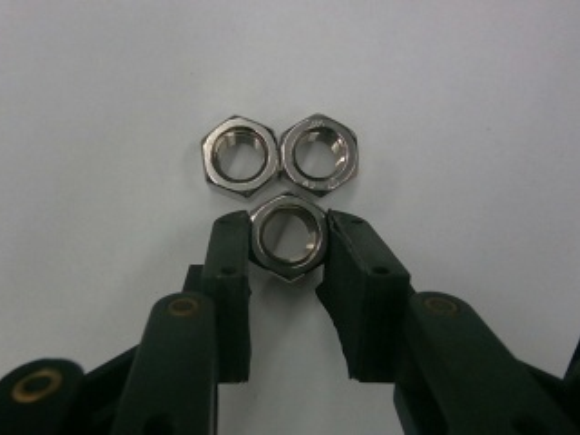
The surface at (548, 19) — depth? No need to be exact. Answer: ~13 cm
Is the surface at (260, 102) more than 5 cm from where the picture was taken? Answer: yep
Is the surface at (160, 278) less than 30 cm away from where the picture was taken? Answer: yep
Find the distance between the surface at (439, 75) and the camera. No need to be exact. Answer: ~13 cm
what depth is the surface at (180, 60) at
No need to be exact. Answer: ~12 cm
